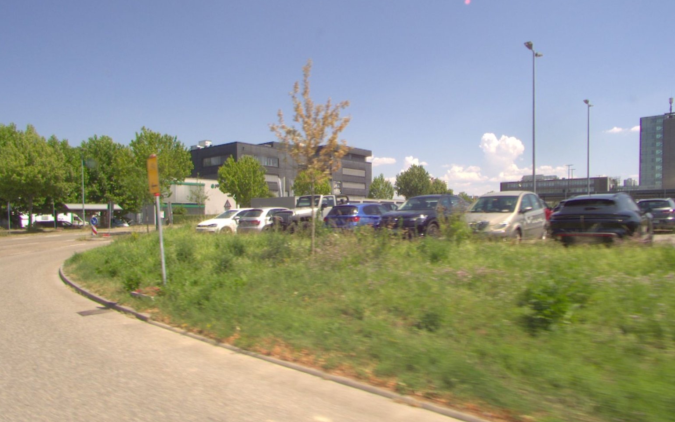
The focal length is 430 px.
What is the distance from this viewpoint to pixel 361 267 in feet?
28.7

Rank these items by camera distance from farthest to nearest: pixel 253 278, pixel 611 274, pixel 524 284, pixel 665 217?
pixel 665 217
pixel 253 278
pixel 611 274
pixel 524 284

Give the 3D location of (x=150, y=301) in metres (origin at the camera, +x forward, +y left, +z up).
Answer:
(7.63, 3.25, -1.52)

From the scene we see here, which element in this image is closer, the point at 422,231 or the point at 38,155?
the point at 422,231

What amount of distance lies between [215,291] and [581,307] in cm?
569

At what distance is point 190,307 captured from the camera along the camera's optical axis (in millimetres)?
6811

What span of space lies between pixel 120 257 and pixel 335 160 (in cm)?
713

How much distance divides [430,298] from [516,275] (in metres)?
1.61

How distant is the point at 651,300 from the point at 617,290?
48 centimetres

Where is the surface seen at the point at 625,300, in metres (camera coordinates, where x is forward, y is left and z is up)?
(5.39, -3.73, -1.11)

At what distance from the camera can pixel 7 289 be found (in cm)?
1074

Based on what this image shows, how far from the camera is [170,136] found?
4249 cm

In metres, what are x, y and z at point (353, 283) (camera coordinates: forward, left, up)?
(7.55, -0.28, -1.23)

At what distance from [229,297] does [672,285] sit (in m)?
6.12

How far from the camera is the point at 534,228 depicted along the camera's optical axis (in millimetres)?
10206

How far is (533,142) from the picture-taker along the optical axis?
25130 millimetres

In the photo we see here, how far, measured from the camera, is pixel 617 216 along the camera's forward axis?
9057 mm

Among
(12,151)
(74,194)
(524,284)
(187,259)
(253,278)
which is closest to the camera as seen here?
(524,284)

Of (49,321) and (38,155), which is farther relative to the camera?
(38,155)

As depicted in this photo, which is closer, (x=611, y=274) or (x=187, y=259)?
(x=611, y=274)

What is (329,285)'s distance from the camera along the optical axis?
25.2 ft

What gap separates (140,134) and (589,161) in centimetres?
4064

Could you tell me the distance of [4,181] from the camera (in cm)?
3887
